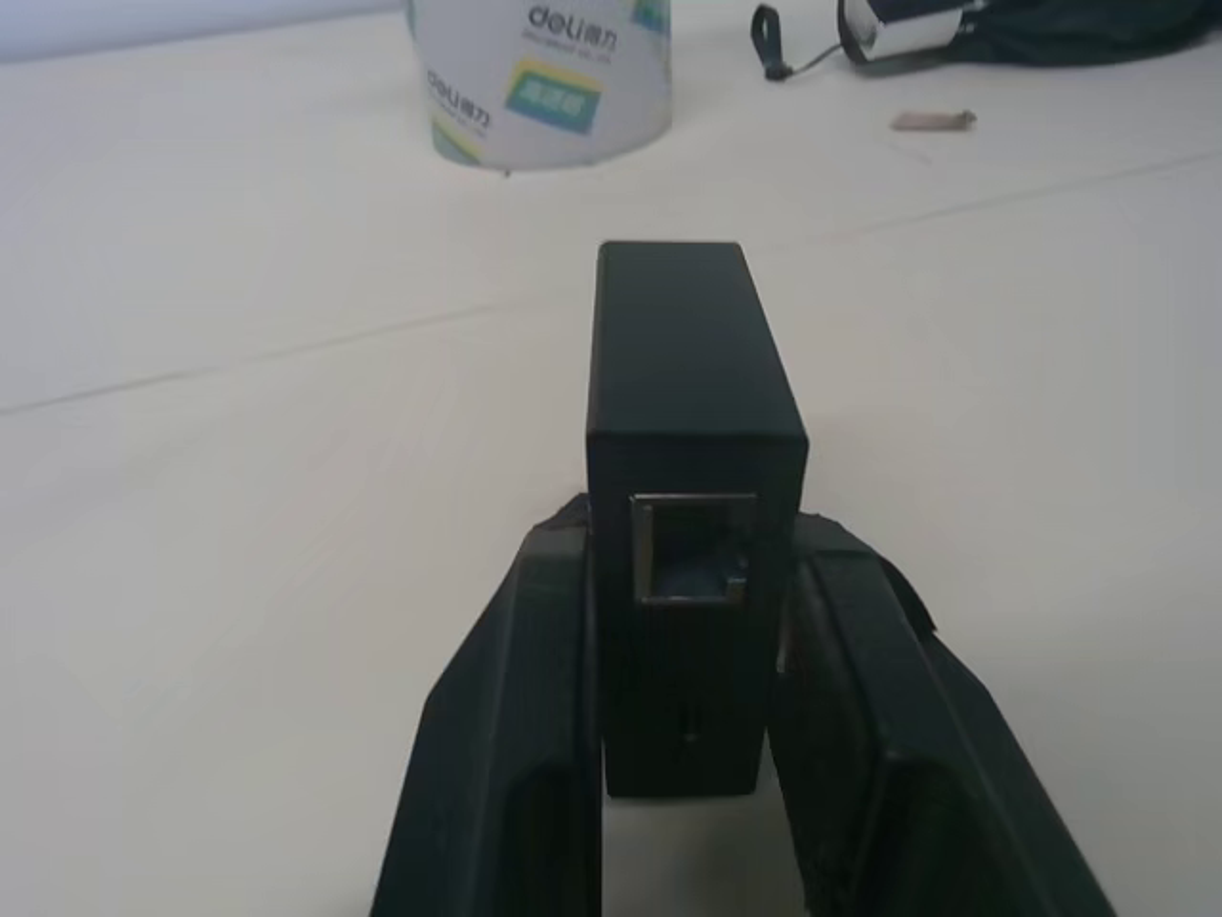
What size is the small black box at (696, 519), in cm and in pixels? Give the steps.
Real span: about 7.1 cm
Edge pixels: (696, 243), (696, 797)
Span in pixels = 797 - 243 = 554 px
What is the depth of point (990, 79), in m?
0.319
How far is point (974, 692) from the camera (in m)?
0.064
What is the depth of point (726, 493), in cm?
7.1
